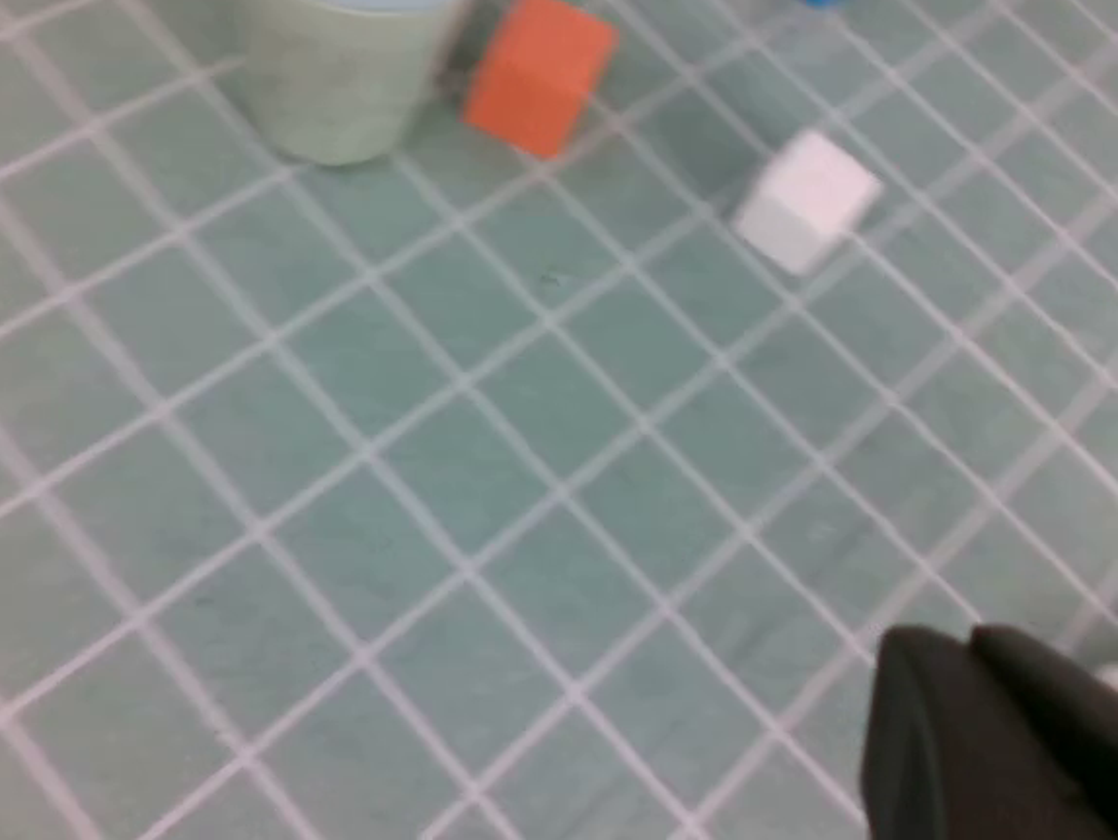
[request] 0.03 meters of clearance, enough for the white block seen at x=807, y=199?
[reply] no
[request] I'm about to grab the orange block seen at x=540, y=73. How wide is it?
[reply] 0.04 meters, roughly.
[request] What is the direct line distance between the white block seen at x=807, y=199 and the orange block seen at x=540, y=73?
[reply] approx 0.10 meters
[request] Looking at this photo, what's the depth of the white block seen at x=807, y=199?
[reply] It's roughly 0.41 meters from the lens.
